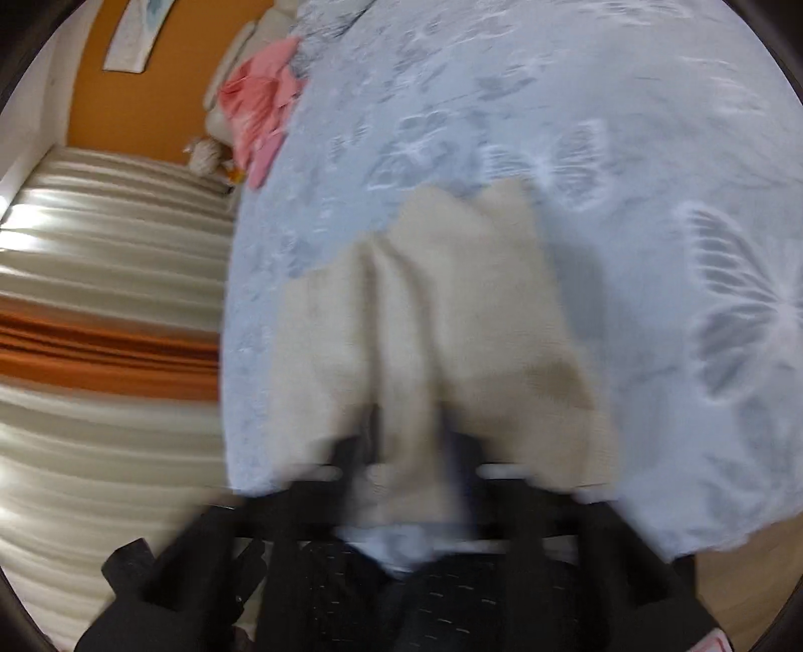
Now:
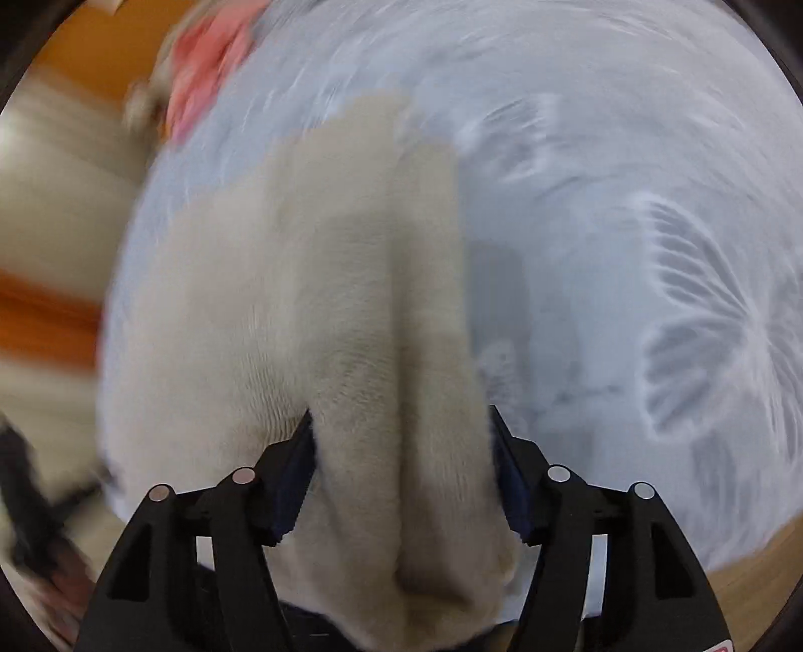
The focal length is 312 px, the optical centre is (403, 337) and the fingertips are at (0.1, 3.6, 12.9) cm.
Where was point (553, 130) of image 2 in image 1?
[605, 157]
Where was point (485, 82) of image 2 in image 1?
[540, 115]
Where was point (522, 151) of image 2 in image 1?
[585, 182]
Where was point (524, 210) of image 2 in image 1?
[594, 235]
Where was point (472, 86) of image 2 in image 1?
[530, 121]
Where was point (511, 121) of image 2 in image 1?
[571, 153]
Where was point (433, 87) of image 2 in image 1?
[502, 126]
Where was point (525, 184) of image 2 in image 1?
[592, 212]
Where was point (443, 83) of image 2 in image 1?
[505, 120]
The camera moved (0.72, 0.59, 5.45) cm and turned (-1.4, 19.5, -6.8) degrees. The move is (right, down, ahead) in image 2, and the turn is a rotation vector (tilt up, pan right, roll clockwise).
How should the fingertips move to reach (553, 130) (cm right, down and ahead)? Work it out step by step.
In image 1: (605, 157)
Lens distortion: too large to triangulate
Depth ≈ 13.6 cm
Right of the camera ≈ 8.7 cm
Down from the camera ≈ -12.1 cm
Offset = (right, down, depth) - fingertips = (8.7, -12.1, 13.6) - (0.1, 3.6, 12.9) = (8.6, -15.7, 0.7) cm
Would closing now pinch that exact spot? no
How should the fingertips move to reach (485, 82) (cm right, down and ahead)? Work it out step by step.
In image 1: (540, 115)
Lens distortion: too large to triangulate
Depth ≈ 16.4 cm
Right of the camera ≈ 6.0 cm
Down from the camera ≈ -18.7 cm
Offset = (right, down, depth) - fingertips = (6.0, -18.7, 16.4) - (0.1, 3.6, 12.9) = (5.9, -22.3, 3.5) cm
Would closing now pinch that exact spot? no
